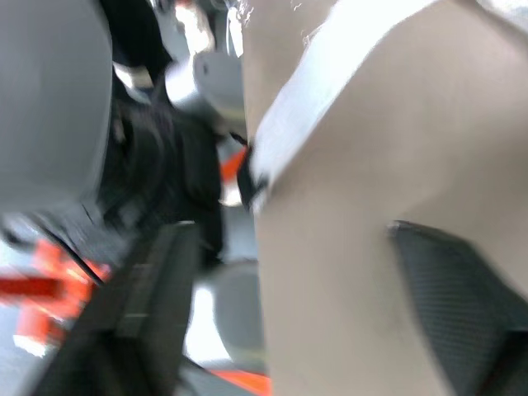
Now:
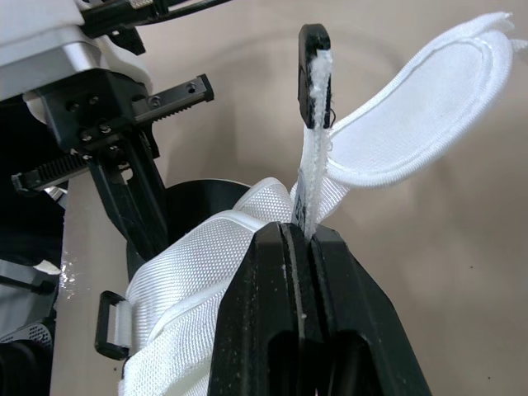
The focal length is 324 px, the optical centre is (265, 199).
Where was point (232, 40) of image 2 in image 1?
out of view
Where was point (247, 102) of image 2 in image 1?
out of view
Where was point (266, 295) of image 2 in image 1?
on the gripper
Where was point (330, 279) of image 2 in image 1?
on the gripper
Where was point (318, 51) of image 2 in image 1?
moved
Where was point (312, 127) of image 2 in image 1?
moved
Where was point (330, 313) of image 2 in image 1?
on the gripper
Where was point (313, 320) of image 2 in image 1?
on the gripper
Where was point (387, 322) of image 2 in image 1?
on the gripper
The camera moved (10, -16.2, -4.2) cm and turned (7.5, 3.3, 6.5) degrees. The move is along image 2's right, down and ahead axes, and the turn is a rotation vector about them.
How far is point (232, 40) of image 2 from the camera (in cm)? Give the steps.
In image 1: out of view, so can't triangulate
Depth by eye ≈ 25.8 cm
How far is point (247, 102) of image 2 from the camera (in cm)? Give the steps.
In image 1: out of view, so can't triangulate
Depth by eye ≈ 23.0 cm
